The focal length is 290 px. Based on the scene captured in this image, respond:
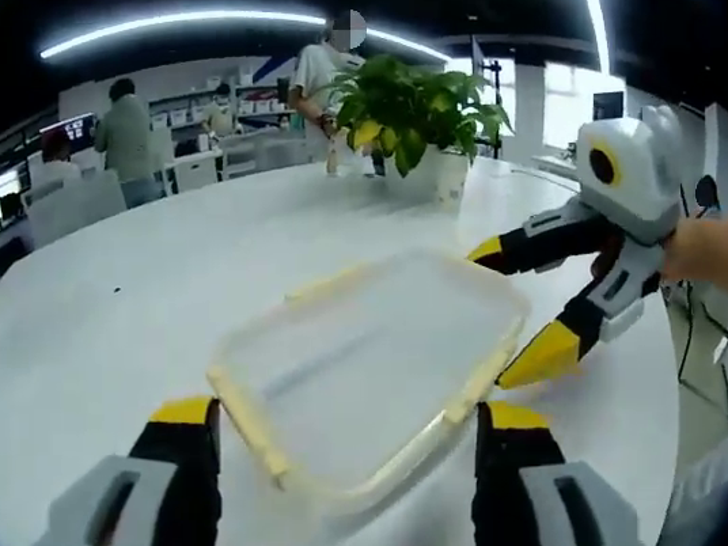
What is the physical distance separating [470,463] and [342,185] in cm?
69.2

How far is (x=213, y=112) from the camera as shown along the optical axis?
10.955ft

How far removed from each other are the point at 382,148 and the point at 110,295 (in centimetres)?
50.1

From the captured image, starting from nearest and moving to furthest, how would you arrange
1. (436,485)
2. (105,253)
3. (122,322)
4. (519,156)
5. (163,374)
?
(436,485)
(163,374)
(122,322)
(105,253)
(519,156)

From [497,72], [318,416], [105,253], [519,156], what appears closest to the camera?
[318,416]

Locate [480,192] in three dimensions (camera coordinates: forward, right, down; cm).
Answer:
(70.0, 31.2, -21.4)

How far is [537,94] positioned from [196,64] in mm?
6259

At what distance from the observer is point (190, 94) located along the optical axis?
12.357ft

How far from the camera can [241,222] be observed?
48.9 cm

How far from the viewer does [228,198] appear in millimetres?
651

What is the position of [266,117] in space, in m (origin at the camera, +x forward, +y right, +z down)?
(4.663, -1.819, -2.972)

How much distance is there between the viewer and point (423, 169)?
1.744 ft

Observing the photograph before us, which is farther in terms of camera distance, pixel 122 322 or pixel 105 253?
pixel 105 253

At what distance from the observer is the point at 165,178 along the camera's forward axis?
6.739 ft

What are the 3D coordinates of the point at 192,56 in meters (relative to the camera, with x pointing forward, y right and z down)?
(3.413, -3.105, -4.022)

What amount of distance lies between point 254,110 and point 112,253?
541.4 centimetres

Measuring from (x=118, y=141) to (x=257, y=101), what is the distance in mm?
4027

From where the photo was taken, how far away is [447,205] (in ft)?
1.81

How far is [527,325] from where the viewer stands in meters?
0.24

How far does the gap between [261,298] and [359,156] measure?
2.085ft

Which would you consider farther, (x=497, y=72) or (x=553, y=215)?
(x=497, y=72)

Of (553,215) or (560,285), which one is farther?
(560,285)

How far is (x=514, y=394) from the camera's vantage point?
0.584 feet
